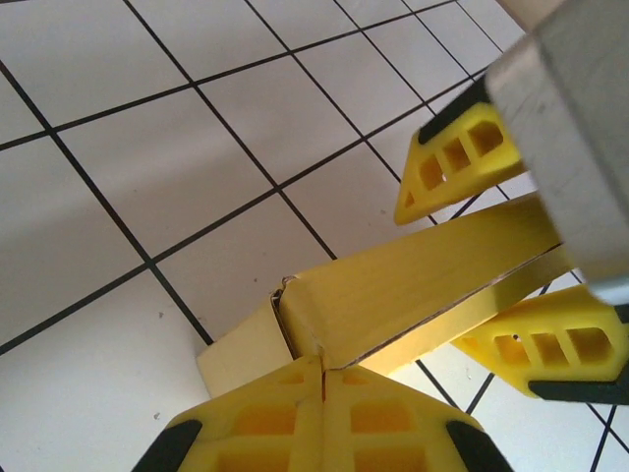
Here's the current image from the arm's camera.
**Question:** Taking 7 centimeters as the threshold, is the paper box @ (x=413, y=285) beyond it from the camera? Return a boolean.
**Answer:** true

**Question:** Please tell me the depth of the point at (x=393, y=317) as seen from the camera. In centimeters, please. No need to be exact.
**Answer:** 10

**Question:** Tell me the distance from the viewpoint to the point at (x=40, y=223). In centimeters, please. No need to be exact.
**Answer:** 21

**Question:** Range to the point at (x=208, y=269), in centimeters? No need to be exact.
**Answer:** 23

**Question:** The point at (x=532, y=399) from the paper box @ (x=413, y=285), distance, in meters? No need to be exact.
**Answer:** 0.25

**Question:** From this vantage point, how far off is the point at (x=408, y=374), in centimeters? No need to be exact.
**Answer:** 26

